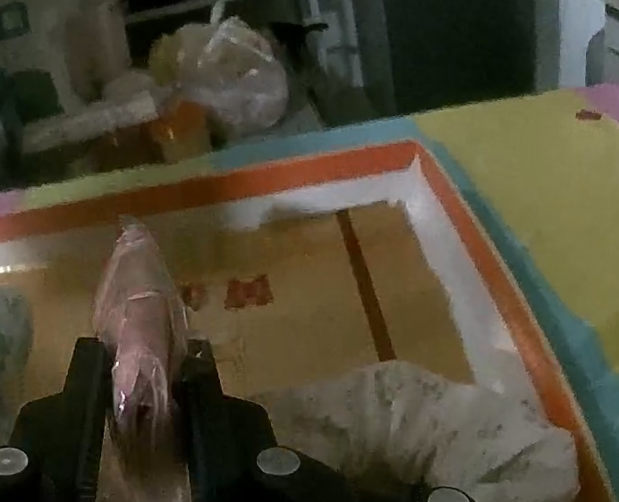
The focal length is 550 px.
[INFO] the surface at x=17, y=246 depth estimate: 9.7 inches
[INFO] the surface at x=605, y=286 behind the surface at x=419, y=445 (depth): 2.5 inches
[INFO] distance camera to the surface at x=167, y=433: 3.9 inches
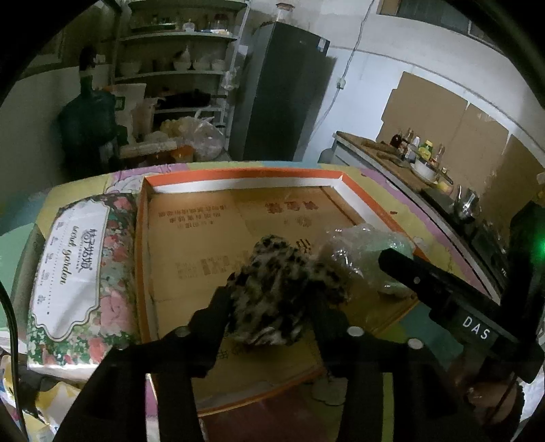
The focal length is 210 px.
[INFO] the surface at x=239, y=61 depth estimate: 56.0 inches
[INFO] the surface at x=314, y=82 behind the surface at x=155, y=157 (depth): 31.4 inches
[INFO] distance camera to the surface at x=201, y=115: 61.7 inches
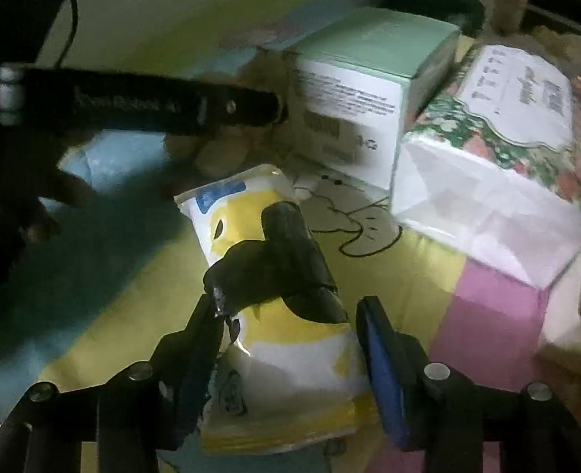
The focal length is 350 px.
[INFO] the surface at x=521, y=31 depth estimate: 38.8 inches
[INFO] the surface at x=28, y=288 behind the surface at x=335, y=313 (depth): 1.8 inches
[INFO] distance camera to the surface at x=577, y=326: 3.1 inches
